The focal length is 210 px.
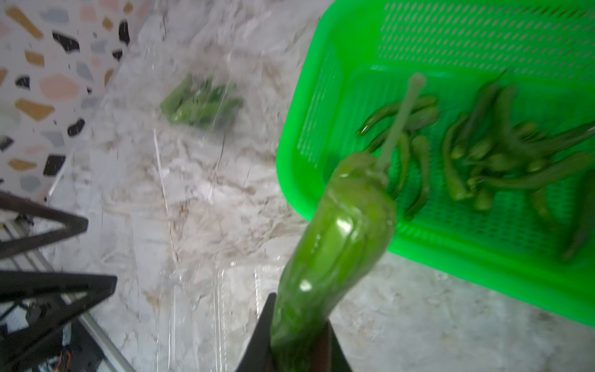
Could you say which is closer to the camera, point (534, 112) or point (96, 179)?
point (534, 112)

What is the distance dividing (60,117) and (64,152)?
0.257ft

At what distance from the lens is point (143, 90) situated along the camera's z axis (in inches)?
16.95

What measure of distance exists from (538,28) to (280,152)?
0.939 ft

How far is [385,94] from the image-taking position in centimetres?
30.0

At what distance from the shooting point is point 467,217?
251mm

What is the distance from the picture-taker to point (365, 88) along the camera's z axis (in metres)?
0.308

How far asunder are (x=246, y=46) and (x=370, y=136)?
0.275m

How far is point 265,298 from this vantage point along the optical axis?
30.0 cm

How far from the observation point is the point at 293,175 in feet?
0.740

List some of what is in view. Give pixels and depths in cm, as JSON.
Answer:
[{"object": "green basket", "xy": [466, 258], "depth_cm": 17.5}]

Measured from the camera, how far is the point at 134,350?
0.338 m

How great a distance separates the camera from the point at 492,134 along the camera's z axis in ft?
0.764

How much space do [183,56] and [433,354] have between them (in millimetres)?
598

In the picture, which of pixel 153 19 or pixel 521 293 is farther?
pixel 153 19

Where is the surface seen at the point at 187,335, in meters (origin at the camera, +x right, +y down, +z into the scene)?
(-0.162, 0.216, 0.320)

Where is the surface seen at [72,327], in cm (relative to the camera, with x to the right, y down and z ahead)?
(-38.9, 23.5, 36.6)
